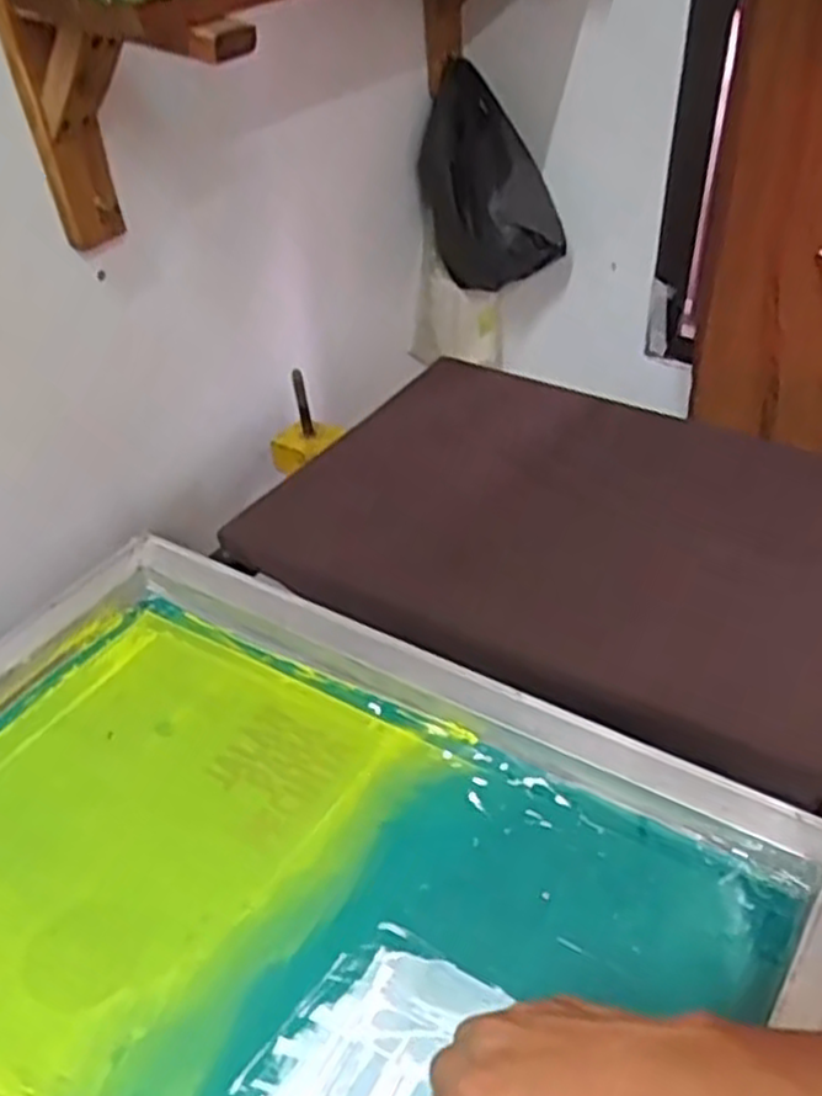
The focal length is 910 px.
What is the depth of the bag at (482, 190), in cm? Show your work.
Edges: (447, 61), (544, 269)
Actual span ≈ 28.7 cm
Apparent span = sqrt((544 - 447)^2 + (269 - 61)^2) = 230 px
Depth = focal length * actual span / apparent span = 910 * 28.7 / 230 = 113.6 cm
